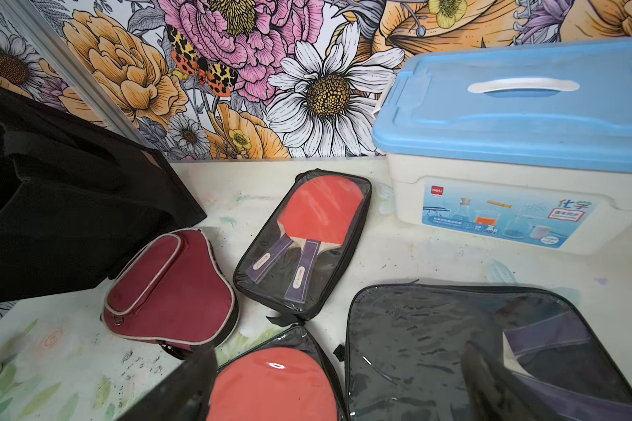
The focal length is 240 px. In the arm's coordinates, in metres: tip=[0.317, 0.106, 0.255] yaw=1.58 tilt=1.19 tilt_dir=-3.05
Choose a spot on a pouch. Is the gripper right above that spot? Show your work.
Pouch: at (427, 343)
Spot straight below the gripper: (381, 411)
Gap right in the image ≈ 0.063 m
Gap up in the image ≈ 0.060 m
Image right, in the arm's axes = (cos(yaw), sin(yaw)) = (cos(1.58), sin(1.58)) = (-0.009, 1.000)
Image up, in the arm's axes = (-sin(yaw), cos(yaw)) = (-1.000, -0.009)
Move = gap right · image right + gap up · image up = 0.063 · (-0.009, 1.000) + 0.060 · (-1.000, -0.009) = (-0.061, 0.062) m
Goal = tip + move = (0.317, 0.106) + (-0.061, 0.062) = (0.256, 0.168) m
Length of the move = √((-0.061)² + 0.062²) = 0.087 m
Lined up (within 0.02 m)? 0.087 ≥ 0.02, so no
